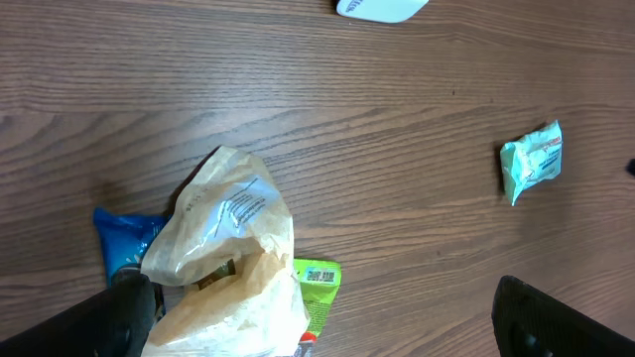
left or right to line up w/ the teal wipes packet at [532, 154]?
Right.
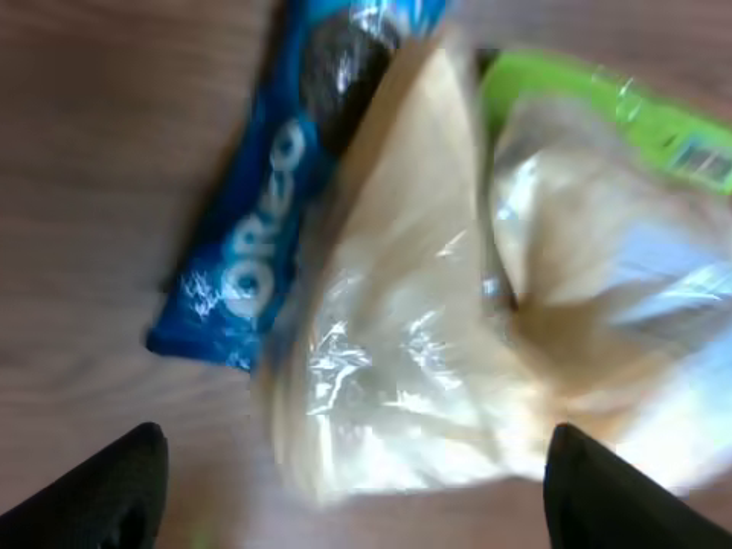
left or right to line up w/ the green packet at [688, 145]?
Right.
